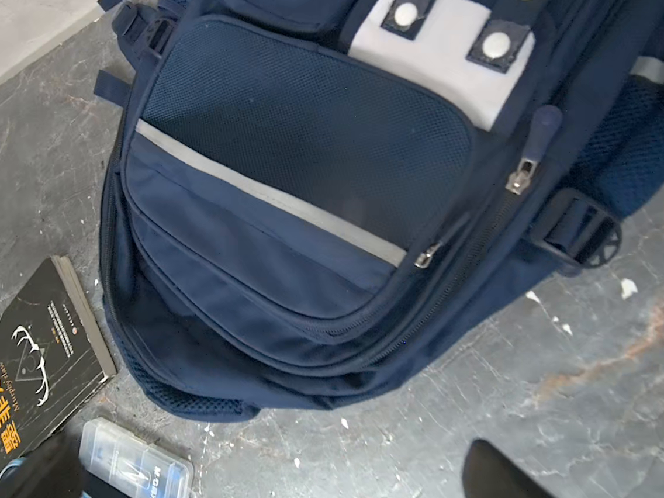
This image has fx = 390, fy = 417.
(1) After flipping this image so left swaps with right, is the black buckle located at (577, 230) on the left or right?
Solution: Left
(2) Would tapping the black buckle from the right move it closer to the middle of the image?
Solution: Yes
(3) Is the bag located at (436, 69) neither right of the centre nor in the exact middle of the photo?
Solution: No
